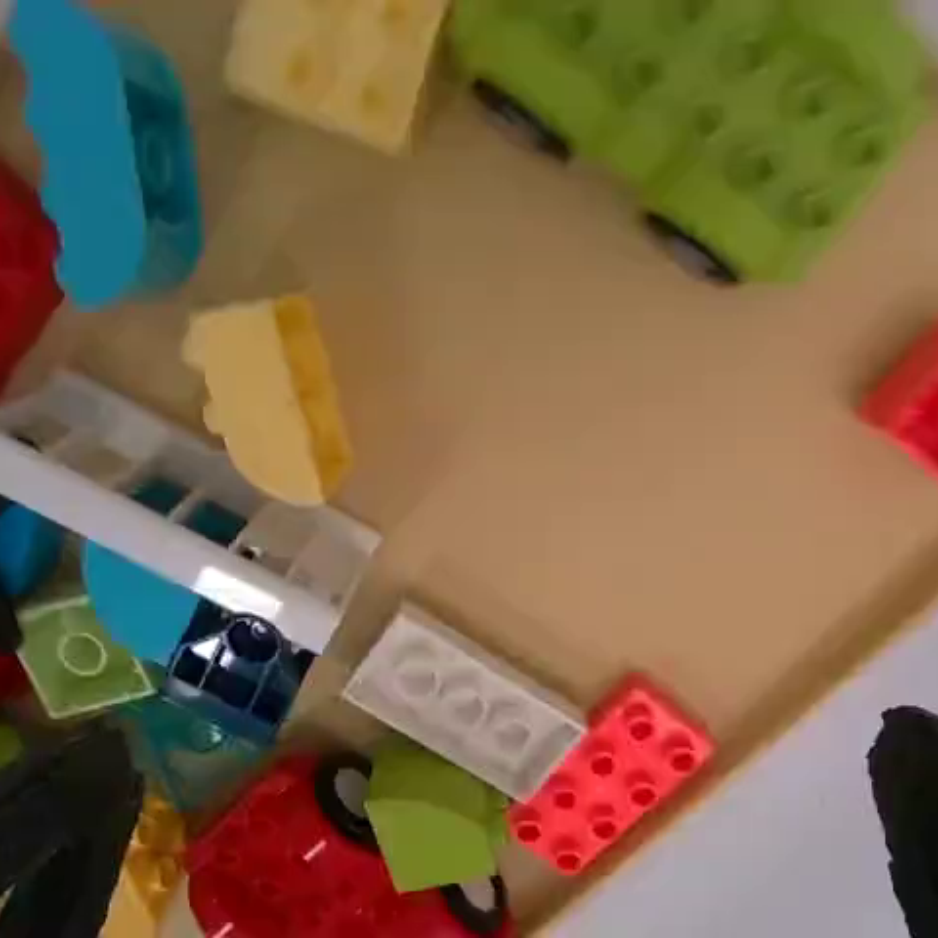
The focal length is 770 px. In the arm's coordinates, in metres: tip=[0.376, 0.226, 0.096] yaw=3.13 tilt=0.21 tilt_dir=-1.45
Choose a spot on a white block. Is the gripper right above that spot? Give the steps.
White block: pixel (466, 698)
Spot straight below the gripper: (518, 497)
Gap right in the image ~ -0.014 m
Gap up in the image ~ -0.054 m
Image right, in the arm's axes = (cos(yaw), sin(yaw)) = (cos(3.13), sin(3.13)) = (-1.000, 0.012)
Image up, in the arm's axes = (-sin(yaw), cos(yaw)) = (-0.012, -1.000)
Move = gap right * image right + gap up * image up = -0.014 * (-1.000, 0.012) + (-0.054) * (-0.012, -1.000) = (0.015, 0.054) m
Goal = tip + move = (0.376, 0.226) + (0.015, 0.054) = (0.391, 0.280) m
Length of the move = sqrt(0.015**2 + 0.054**2) = 0.056 m
Lined up (within 0.02 m)? 0.056 >= 0.02, so no
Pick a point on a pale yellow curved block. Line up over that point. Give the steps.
Pale yellow curved block: pixel (274, 395)
Spot straight below the gripper: (518, 497)
Gap right in the image ~ -0.054 m
Gap up in the image ~ 0.032 m
Image right, in the arm's axes = (cos(yaw), sin(yaw)) = (cos(3.13), sin(3.13)) = (-1.000, 0.012)
Image up, in the arm's axes = (-sin(yaw), cos(yaw)) = (-0.012, -1.000)
Move = gap right * image right + gap up * image up = -0.054 * (-1.000, 0.012) + 0.032 * (-0.012, -1.000) = (0.054, -0.033) m
Goal = tip + move = (0.376, 0.226) + (0.054, -0.033) = (0.430, 0.193) m
Length of the move = sqrt(0.054**2 + (-0.033)**2) = 0.063 m
Lined up already (within 0.02 m)? 0.063 >= 0.02, so no
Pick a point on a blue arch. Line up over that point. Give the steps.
Blue arch: pixel (112, 155)
Spot straight below the gripper: (518, 497)
Gap right in the image ~ -0.083 m
Gap up in the image ~ 0.083 m
Image right, in the arm's axes = (cos(yaw), sin(yaw)) = (cos(3.13), sin(3.13)) = (-1.000, 0.012)
Image up, in the arm's axes = (-sin(yaw), cos(yaw)) = (-0.012, -1.000)
Move = gap right * image right + gap up * image up = -0.083 * (-1.000, 0.012) + 0.083 * (-0.012, -1.000) = (0.082, -0.084) m
Goal = tip + move = (0.376, 0.226) + (0.082, -0.084) = (0.458, 0.142) m
Length of the move = sqrt(0.082**2 + (-0.084)**2) = 0.117 m
Lined up already (within 0.02 m)? 0.117 >= 0.02, so no
